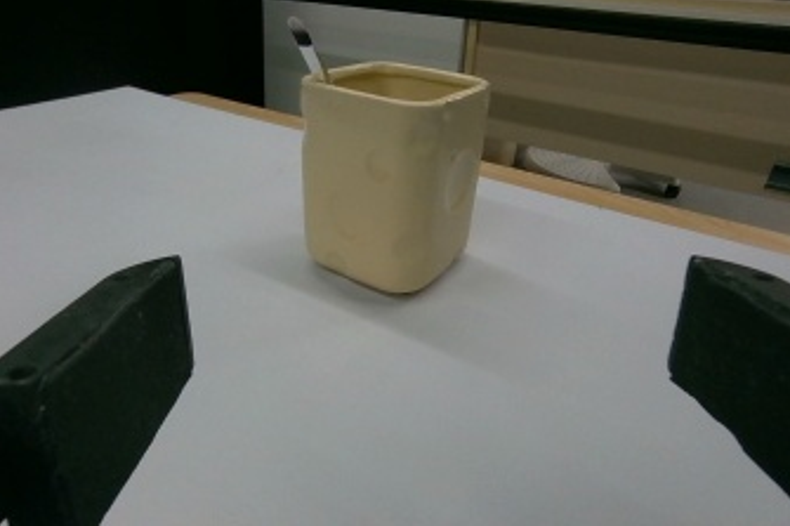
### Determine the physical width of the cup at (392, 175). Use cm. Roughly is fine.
10 cm.

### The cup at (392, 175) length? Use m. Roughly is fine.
0.14 m.

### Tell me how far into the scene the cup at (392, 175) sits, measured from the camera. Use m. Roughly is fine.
0.24 m.

